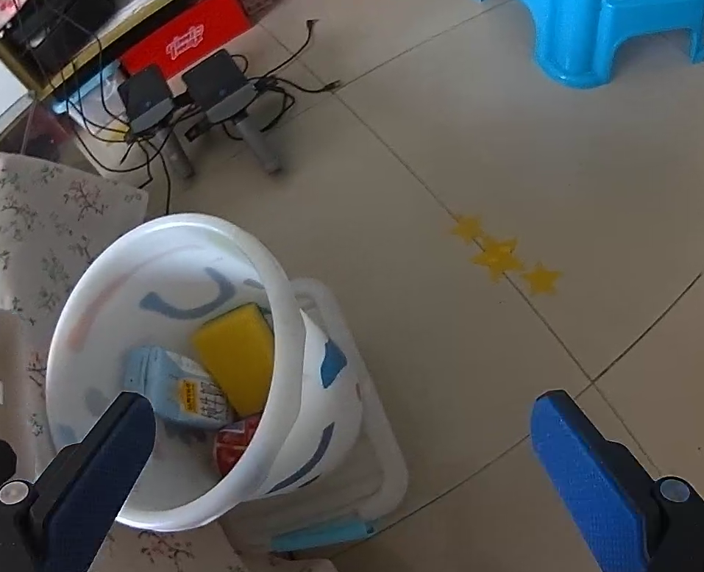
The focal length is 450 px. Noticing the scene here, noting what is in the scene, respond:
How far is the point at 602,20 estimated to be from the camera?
51.0 cm

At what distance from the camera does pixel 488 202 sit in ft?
1.866

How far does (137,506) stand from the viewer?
0.211 metres

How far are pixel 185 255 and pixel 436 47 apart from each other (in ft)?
2.077

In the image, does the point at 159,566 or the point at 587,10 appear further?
the point at 587,10

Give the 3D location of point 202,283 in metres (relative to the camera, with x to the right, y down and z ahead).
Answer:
(-0.113, -0.001, 0.331)

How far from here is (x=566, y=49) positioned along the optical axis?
22.71 inches

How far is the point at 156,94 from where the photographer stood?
670 millimetres

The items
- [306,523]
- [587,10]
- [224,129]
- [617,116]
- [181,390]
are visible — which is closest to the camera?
[181,390]

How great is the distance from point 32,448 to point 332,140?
1.925 feet

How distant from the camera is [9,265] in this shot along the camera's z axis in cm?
30.4

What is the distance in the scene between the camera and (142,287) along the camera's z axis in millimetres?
308

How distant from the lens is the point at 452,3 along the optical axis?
757mm

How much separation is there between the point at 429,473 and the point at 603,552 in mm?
422

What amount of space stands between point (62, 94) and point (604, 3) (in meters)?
0.984

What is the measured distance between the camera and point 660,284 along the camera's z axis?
1.536 ft

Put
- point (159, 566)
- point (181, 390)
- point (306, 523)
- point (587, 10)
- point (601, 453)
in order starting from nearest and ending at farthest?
point (601, 453) < point (159, 566) < point (181, 390) < point (306, 523) < point (587, 10)

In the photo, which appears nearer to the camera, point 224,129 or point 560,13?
point 560,13

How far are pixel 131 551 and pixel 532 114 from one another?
2.296 ft

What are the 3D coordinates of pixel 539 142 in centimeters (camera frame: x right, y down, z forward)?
(26.9, -20.3, 58.7)

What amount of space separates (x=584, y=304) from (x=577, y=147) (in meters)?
0.239

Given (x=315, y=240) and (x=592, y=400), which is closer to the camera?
(x=592, y=400)

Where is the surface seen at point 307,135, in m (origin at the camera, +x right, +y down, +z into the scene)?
(-0.071, -0.239, 0.693)
